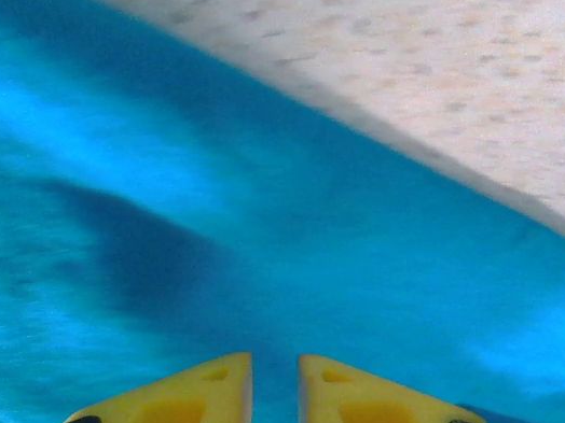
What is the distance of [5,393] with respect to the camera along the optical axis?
10.9 centimetres

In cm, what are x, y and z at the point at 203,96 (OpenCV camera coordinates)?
(-1.8, -2.7, 9.8)

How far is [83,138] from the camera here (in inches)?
3.62

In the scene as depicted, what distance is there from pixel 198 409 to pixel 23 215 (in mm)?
61

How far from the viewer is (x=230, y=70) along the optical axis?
0.321ft

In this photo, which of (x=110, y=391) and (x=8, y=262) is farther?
(x=110, y=391)

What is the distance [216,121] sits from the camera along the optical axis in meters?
0.101

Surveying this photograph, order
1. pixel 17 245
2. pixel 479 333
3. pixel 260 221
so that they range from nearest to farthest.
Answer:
1. pixel 17 245
2. pixel 260 221
3. pixel 479 333

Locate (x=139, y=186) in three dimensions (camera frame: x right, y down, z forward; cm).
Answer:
(-3.5, -0.6, 10.1)

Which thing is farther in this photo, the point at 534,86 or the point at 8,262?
the point at 534,86

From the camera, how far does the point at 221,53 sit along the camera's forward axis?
9.6 centimetres

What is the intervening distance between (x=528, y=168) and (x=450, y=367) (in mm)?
85

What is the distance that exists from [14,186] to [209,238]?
4.7cm

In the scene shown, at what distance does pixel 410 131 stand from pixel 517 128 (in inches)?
1.60

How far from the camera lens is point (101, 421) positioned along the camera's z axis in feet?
0.199

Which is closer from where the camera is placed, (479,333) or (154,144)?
(154,144)

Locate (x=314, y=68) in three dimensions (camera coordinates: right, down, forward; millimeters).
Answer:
(8, -35, 105)

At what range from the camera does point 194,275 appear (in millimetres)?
115

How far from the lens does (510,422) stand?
0.205 metres

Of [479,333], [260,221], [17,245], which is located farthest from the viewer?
[479,333]

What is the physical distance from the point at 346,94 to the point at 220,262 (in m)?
0.056

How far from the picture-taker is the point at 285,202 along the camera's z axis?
116 mm

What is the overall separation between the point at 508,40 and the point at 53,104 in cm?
12.1
